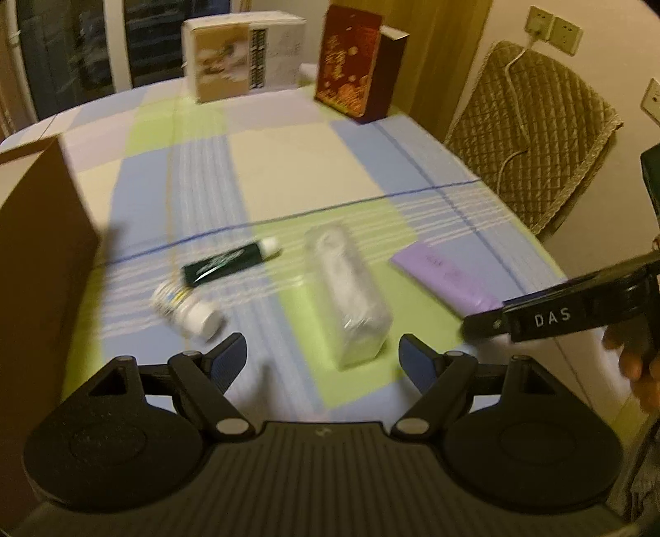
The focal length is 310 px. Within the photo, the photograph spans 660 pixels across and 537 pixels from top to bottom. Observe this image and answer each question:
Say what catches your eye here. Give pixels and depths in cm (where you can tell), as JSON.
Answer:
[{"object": "clear-wrapped tissue pack", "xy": [349, 293]}, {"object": "white-and-tan box", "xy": [243, 54], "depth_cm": 38.9}, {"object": "purple tube", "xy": [446, 277], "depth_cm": 23.8}, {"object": "red box", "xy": [355, 66], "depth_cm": 36.4}, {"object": "quilted cover", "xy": [536, 136], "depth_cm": 58.6}, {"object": "brown cardboard box", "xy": [37, 248]}]

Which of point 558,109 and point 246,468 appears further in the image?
point 558,109

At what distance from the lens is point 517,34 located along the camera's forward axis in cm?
55.0

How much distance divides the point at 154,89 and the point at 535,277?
68.1 cm

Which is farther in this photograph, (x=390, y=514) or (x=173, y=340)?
(x=173, y=340)

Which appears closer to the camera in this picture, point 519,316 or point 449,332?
point 519,316

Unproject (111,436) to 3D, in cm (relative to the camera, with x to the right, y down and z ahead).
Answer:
(-4.6, 3.8, 4.7)

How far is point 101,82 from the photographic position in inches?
80.82

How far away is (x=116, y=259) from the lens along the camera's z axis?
22.7cm

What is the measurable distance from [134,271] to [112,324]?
5.2 cm

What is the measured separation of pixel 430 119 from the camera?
0.902 metres

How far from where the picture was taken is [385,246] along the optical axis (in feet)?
0.907

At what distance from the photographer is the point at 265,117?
15.92 inches

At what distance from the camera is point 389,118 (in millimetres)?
453

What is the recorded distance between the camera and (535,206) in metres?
0.643

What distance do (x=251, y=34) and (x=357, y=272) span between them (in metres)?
0.421

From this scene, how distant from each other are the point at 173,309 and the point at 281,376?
8.4 centimetres

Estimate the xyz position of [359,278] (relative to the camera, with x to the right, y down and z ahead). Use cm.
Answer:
(2.1, 0.9, 18.4)
